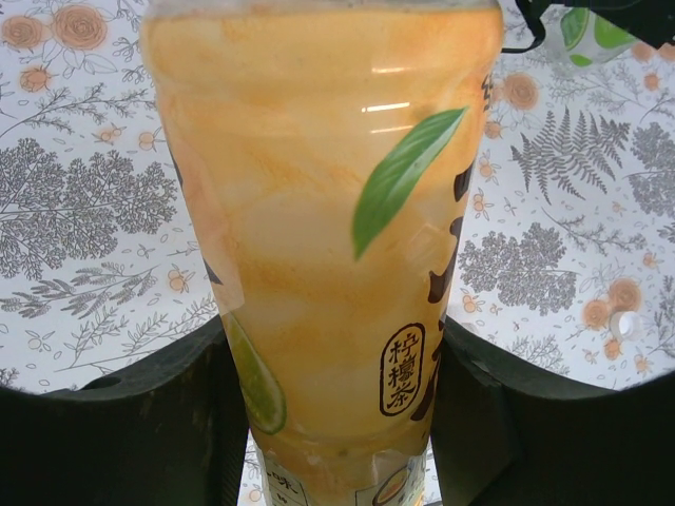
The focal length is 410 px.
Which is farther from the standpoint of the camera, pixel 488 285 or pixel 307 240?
pixel 488 285

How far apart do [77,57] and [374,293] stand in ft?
1.22

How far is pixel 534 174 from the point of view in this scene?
16.29 inches

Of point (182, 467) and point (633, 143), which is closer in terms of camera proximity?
point (182, 467)

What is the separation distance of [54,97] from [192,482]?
1.156 ft

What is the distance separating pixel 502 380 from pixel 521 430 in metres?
0.01

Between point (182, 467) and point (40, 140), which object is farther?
point (40, 140)

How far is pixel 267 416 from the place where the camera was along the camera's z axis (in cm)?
9.4

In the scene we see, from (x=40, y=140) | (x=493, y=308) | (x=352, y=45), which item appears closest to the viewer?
(x=352, y=45)

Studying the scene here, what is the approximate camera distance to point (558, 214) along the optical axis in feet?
1.36

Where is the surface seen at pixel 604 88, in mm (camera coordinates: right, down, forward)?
(297, -182, 447)

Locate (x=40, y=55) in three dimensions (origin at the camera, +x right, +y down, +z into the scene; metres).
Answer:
(-0.231, -0.157, 0.323)

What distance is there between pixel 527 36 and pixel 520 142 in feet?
0.39

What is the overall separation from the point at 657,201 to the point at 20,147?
23.95 inches

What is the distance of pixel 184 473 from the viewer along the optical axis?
0.245 ft

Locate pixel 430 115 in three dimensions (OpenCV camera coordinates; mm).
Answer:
(15, -21, 62)

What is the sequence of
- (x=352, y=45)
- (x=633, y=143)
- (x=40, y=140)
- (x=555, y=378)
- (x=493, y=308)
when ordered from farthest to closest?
(x=633, y=143) → (x=493, y=308) → (x=40, y=140) → (x=555, y=378) → (x=352, y=45)

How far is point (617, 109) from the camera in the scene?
0.45 meters

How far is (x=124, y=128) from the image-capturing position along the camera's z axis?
0.33 metres

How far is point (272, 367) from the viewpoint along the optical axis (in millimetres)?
84

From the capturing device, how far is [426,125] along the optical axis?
0.205 ft

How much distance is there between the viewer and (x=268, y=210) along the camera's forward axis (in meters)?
0.07

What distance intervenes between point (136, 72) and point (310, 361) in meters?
0.35
